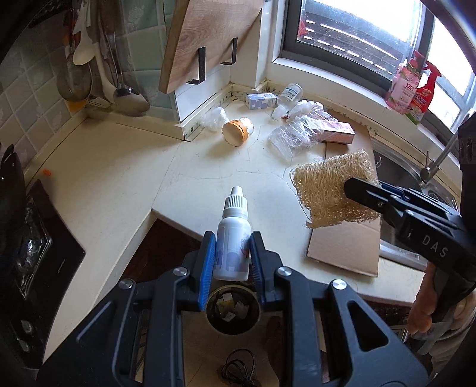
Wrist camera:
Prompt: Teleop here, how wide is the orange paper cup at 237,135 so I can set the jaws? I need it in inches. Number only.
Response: 2.9

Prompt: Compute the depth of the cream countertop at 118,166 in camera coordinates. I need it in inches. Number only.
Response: 15.1

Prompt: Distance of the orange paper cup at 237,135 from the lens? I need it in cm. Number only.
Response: 39.0

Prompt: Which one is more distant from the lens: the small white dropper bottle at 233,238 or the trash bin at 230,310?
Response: trash bin

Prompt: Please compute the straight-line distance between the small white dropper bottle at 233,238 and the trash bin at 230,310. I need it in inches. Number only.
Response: 36.1

